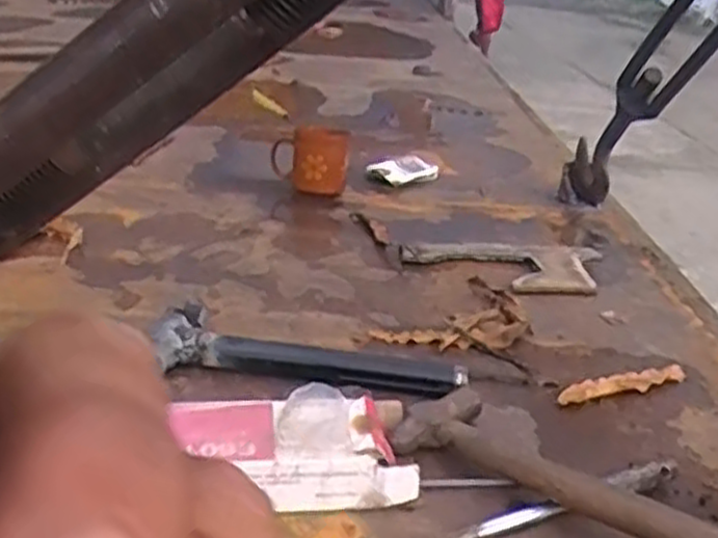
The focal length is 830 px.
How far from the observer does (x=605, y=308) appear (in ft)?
2.715

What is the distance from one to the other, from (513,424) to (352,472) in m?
0.164

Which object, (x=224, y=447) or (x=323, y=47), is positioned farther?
(x=323, y=47)

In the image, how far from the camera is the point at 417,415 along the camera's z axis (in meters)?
0.605

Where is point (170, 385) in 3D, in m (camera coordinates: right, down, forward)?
(-0.151, 0.094, 0.662)

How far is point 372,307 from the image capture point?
80.2 cm

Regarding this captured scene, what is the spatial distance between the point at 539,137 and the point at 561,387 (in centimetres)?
74.9

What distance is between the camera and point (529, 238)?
0.980 metres

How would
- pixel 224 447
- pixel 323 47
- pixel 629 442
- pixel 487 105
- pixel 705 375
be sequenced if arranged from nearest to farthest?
pixel 224 447
pixel 629 442
pixel 705 375
pixel 487 105
pixel 323 47

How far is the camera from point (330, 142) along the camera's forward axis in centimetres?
101.7

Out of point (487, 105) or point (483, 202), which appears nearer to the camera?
point (483, 202)

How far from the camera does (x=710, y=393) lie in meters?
0.701

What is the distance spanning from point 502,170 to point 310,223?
1.253ft

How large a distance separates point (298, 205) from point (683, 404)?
540mm

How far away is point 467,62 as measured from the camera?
1.796 meters

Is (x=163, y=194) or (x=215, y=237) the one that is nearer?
(x=215, y=237)

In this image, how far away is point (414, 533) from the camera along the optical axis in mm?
531

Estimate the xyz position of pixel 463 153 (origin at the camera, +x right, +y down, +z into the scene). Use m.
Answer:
(0.164, -0.182, 1.300)

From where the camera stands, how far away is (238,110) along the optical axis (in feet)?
4.510

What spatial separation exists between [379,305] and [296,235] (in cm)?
18.4

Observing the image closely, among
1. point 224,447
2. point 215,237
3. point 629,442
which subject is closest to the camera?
point 224,447

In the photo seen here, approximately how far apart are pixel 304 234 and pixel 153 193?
21.3cm

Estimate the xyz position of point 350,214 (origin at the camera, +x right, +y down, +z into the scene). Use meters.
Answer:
(-0.010, -0.066, 1.003)
